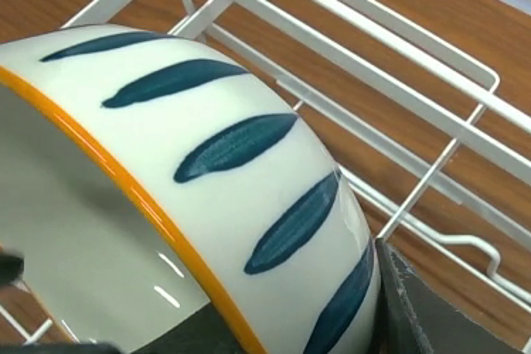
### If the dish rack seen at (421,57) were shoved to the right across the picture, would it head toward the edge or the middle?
the edge

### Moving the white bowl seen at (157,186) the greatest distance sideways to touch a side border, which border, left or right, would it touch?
right

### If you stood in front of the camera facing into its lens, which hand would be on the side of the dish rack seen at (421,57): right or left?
left

